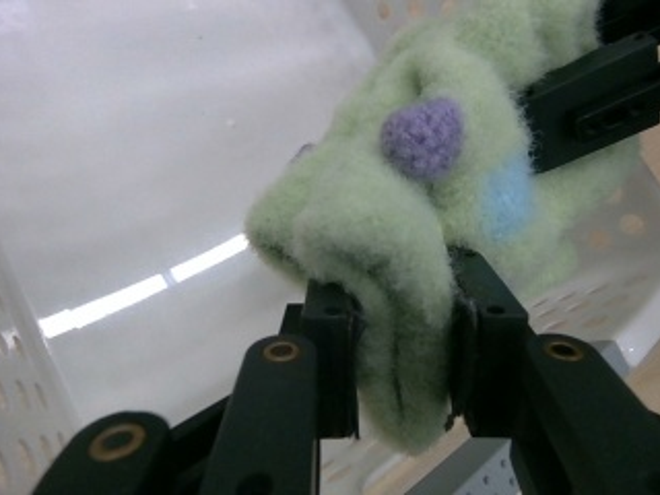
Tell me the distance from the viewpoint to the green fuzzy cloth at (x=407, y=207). 7.9 centimetres
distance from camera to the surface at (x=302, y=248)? 8.3 centimetres
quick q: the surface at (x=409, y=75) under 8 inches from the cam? Yes
